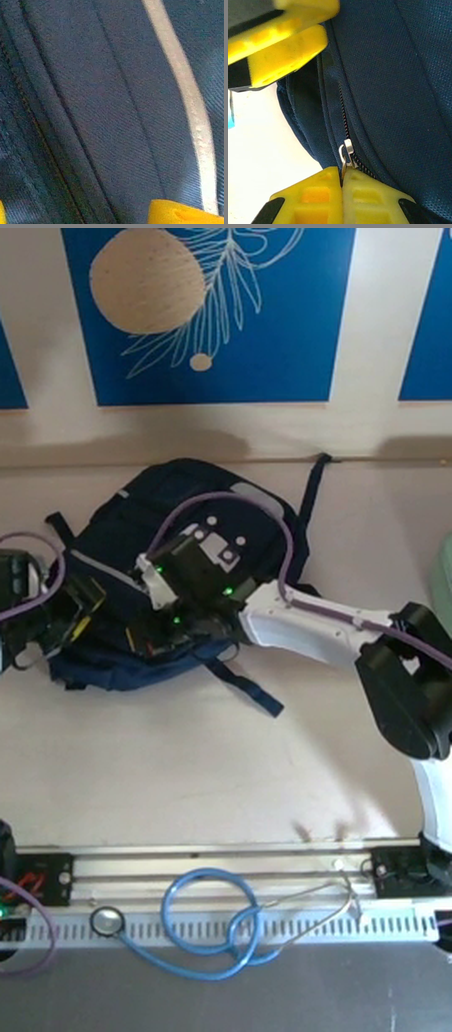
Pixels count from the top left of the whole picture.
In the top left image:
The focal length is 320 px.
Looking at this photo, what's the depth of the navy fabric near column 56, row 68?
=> 8.9 cm
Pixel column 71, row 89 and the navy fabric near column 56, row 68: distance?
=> 0.8 cm
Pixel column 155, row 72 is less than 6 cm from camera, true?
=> no
